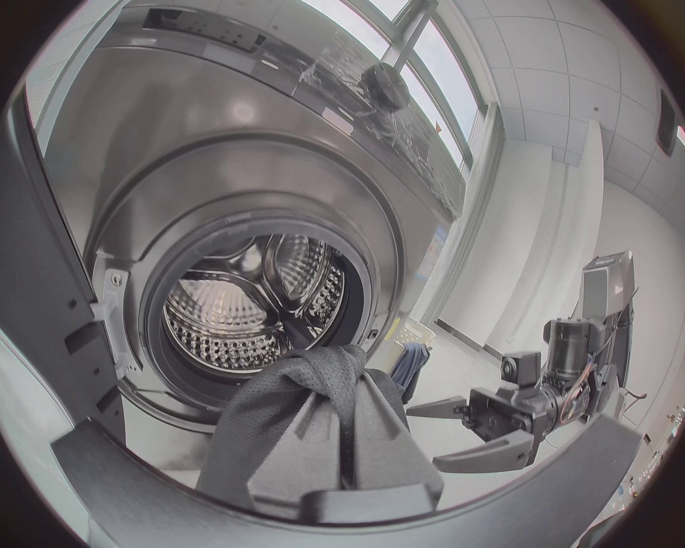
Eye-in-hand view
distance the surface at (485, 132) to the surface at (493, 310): 1.99 meters
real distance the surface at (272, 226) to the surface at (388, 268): 0.19 meters
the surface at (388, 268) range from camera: 0.29 meters
